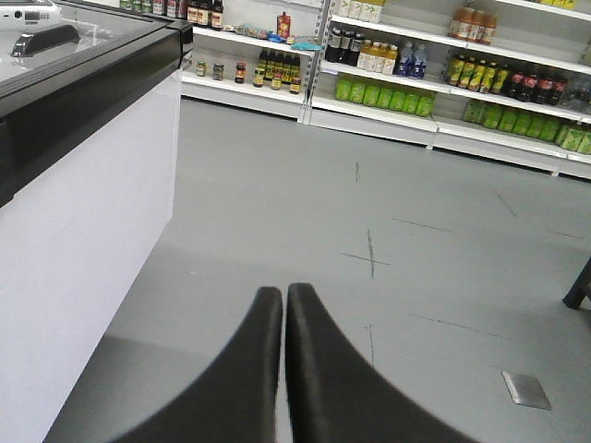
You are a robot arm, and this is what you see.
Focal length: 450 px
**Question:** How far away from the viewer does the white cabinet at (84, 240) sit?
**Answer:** 68 cm

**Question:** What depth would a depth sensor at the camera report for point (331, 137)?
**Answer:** 313 cm

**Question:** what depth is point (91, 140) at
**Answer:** 64 cm

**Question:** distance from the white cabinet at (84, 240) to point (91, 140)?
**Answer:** 15 cm

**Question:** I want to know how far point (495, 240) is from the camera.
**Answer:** 221 cm

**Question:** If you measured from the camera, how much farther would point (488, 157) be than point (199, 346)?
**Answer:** 194 cm

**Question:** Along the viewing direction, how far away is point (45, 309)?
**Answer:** 60 cm

